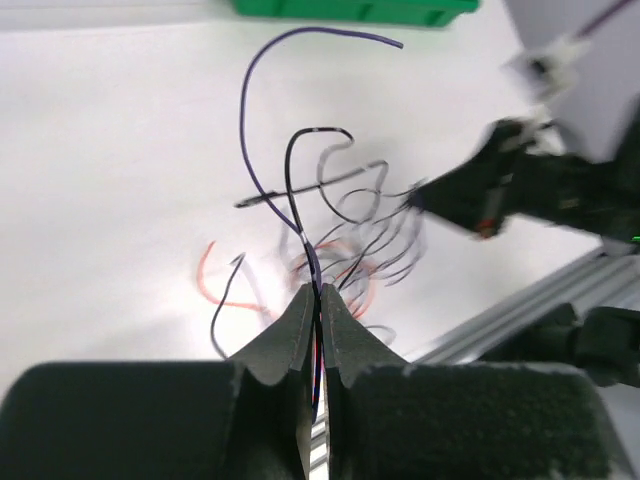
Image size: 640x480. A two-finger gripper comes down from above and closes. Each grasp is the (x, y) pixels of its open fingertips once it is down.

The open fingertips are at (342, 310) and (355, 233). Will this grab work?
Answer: No

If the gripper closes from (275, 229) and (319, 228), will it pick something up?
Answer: Yes

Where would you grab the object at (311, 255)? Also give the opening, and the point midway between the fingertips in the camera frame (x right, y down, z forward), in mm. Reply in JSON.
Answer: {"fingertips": [[300, 289], [310, 211]], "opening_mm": 88, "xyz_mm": [-18, 3, 433]}

